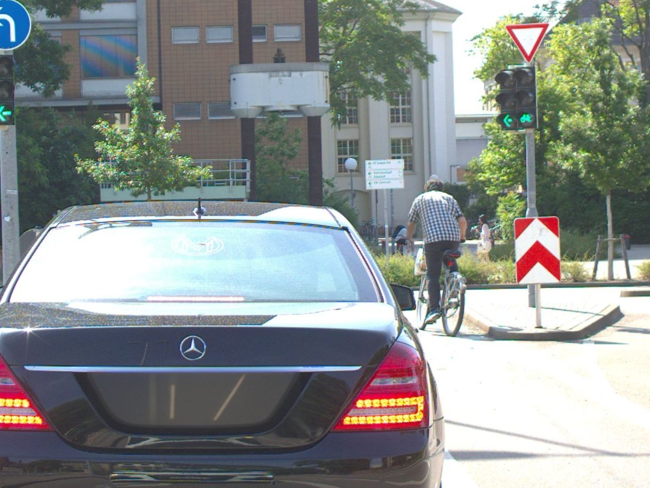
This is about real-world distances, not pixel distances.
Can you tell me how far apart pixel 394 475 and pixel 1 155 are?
55188mm

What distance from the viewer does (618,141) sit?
46350 millimetres

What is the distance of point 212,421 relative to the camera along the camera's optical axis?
6.00 m

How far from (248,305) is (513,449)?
17.9ft

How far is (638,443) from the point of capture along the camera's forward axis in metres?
11.9

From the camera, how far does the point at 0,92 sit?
59.4m

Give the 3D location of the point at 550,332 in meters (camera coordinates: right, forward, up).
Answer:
(2.52, 20.48, -0.99)

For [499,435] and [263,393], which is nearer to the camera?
[263,393]

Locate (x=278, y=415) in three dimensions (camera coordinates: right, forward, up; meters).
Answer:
(-0.15, 6.01, -0.56)

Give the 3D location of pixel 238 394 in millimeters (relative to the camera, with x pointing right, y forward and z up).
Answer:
(-288, 6026, -497)

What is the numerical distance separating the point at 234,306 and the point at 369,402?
692mm

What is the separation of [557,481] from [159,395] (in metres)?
4.68

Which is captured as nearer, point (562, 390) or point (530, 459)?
point (530, 459)

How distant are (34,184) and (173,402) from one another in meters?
56.5

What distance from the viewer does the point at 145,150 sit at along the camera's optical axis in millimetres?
47939

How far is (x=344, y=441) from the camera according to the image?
6093 mm

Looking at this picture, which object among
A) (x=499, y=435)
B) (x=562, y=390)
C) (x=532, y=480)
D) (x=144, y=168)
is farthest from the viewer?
(x=144, y=168)

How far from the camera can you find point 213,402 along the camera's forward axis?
601cm

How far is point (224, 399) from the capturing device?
19.9 ft

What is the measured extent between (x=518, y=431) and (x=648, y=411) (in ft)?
5.28

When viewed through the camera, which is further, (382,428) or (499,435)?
(499,435)

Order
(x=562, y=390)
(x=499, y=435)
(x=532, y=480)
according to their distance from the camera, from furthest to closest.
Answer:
(x=562, y=390), (x=499, y=435), (x=532, y=480)

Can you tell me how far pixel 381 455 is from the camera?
6.02 metres
